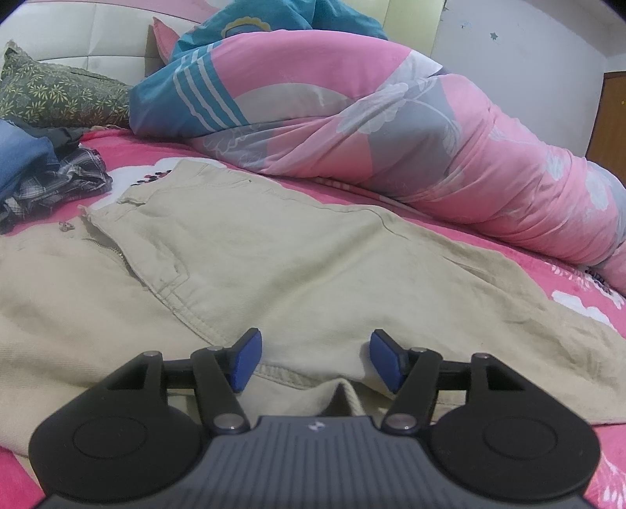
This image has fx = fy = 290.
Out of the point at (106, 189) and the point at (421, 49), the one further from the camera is the point at (421, 49).
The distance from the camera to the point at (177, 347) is 0.136 m.
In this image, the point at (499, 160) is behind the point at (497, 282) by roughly 0.069 m.
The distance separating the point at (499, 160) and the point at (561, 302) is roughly 0.232 m.
